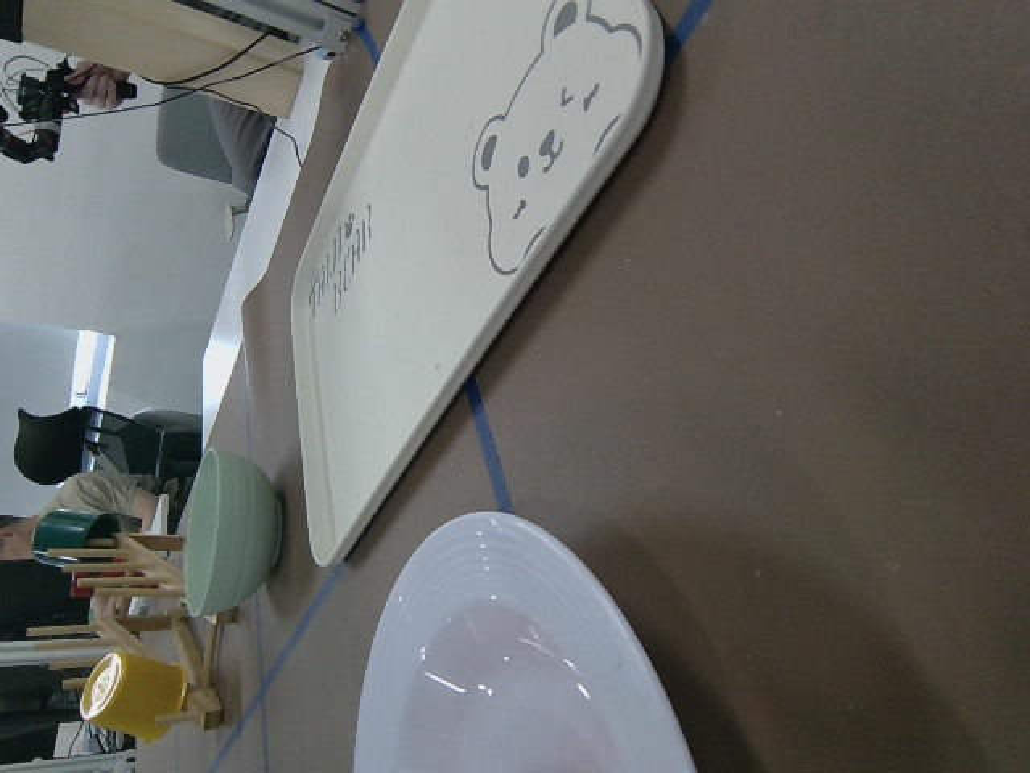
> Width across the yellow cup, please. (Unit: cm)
8.8 centimeters.
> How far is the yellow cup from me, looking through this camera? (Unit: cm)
69.3 centimeters.
